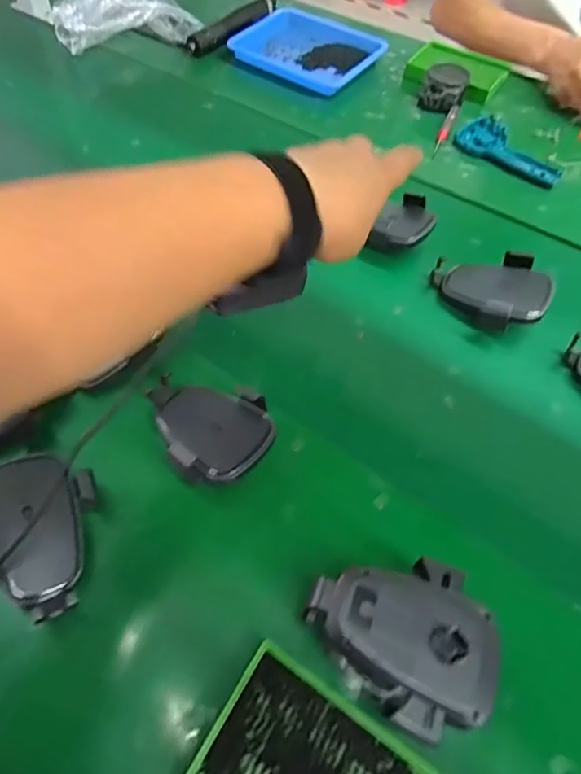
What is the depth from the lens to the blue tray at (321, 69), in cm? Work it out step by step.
Edges: (226, 46), (388, 46)
Physical span across the line of sight ≈ 26.8 cm
Span in pixels = 388 - 226 = 162 px
Focal length ≈ 510 px
Distance = focal length × physical span / span in pixels = 510 × 26.8 / 162 = 84.4 cm
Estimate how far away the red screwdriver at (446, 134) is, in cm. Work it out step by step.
Edges: (458, 105), (433, 157)
Physical span across the line of sight ≈ 8.1 cm
Span in pixels = √((458 - 433)² + (157 - 105)²) = 58 px
Distance = focal length × physical span / span in pixels = 510 × 8.1 / 58 = 71.2 cm
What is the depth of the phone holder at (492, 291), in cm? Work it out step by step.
Edges: (437, 293), (553, 282)
Physical span across the line of sight ≈ 12.2 cm
Span in pixels = √((553 - 437)² + (293 - 282)²) = 117 px
Distance = focal length × physical span / span in pixels = 510 × 12.2 / 117 = 53.2 cm
